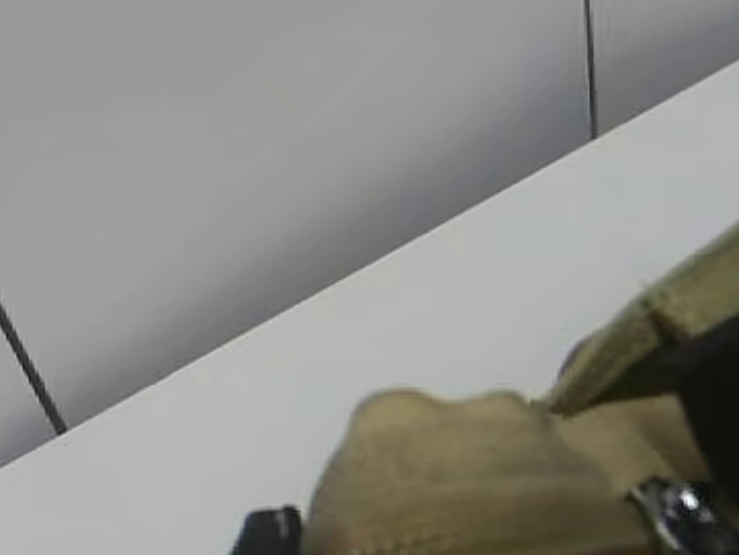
<question>Is the distance from the camera to the grey panelled wall at (158, 107) greater than the distance to the point at (502, 132)?</question>
<answer>Nope.</answer>
<question>What's the distance to the point at (545, 257) from the camera position?</question>
<answer>~506 millimeters.</answer>
<question>how far away is the point at (140, 127) from the camera in this shot</question>
<answer>~471 millimeters.</answer>
<question>How far does the point at (103, 297) sit from the grey panelled wall at (158, 107)?</question>
<answer>~98 millimeters.</answer>
<question>How far does the camera sit from the point at (103, 297)?</question>
<answer>~491 millimeters.</answer>
